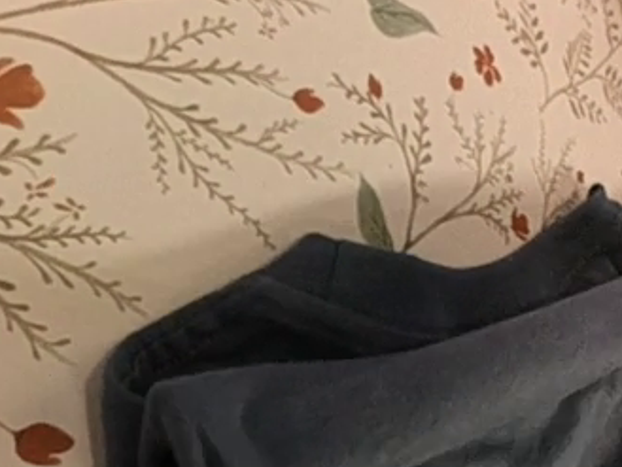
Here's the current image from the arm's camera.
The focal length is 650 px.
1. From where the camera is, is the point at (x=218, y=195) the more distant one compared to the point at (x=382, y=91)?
No
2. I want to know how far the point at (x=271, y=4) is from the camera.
Approx. 173 mm
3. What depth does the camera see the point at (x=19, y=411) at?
Approx. 114 mm
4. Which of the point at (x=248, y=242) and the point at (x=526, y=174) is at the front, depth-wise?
The point at (x=248, y=242)
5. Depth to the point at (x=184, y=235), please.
Approx. 144 mm
